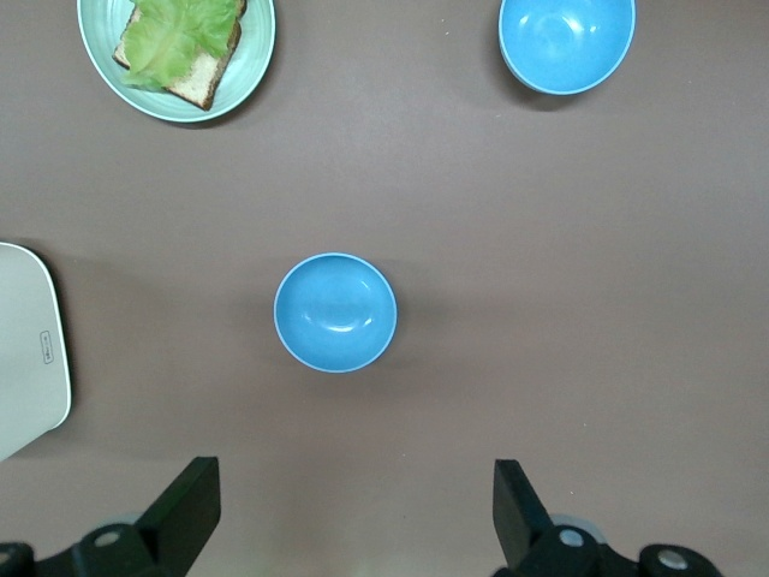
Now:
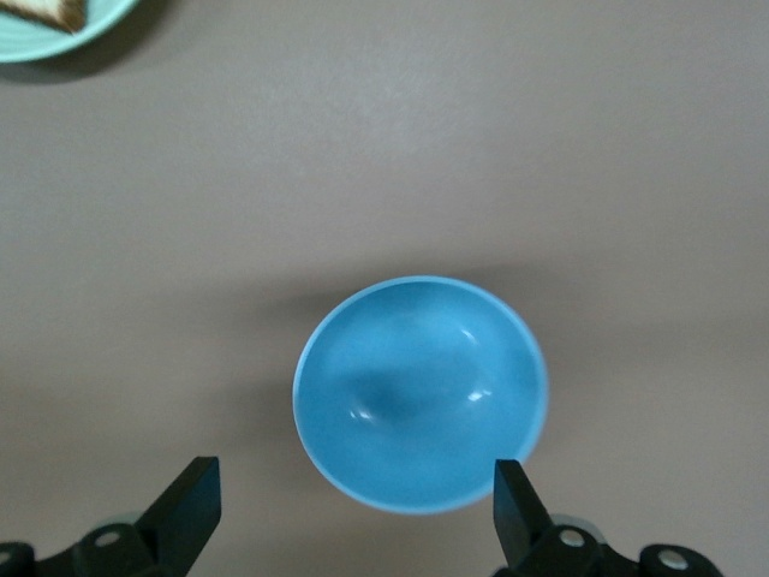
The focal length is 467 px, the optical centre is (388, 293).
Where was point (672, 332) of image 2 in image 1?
[480, 312]
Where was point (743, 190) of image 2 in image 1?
[524, 244]
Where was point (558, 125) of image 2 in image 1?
[431, 194]
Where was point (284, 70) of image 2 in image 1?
[301, 143]
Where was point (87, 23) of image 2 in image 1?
[214, 107]
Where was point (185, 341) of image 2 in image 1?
[224, 266]
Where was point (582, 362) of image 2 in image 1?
[429, 319]
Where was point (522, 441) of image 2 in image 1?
[381, 348]
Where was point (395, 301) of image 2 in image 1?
[334, 265]
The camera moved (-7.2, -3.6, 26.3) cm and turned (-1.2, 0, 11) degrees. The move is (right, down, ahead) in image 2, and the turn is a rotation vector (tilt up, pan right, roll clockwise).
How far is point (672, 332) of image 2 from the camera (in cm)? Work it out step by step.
Match in image 1: (480, 312)
Lens distortion: small
Without the rotation = (480, 312) rotated by (1.2, 0, -11) degrees = (481, 284)
Parallax in x = 481 - 672 = -191 px
Pixels from centre = 481 - 388 = 93 px
Depth = (focal length * move right - pixels from centre * move ahead) / parallax = (467 * (-7.2) - 93 * 26.3) / (-191) = (-3362.4 - 2445.9) / (-191) = -5808.3 / (-191) = 30.4 cm
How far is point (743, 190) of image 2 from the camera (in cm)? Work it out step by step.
Match in image 1: (524, 244)
Lens distortion: small
Without the rotation = (524, 244) rotated by (1.2, 0, -11) degrees = (512, 209)
Parallax in x = 512 - 743 = -231 px
Pixels from centre = 512 - 388 = 124 px
Depth = (focal length * move right - pixels from centre * move ahead) / parallax = (467 * (-7.2) - 124 * 26.3) / (-231) = (-3362.4 - 3261.2) / (-231) = -6623.6 / (-231) = 28.7 cm
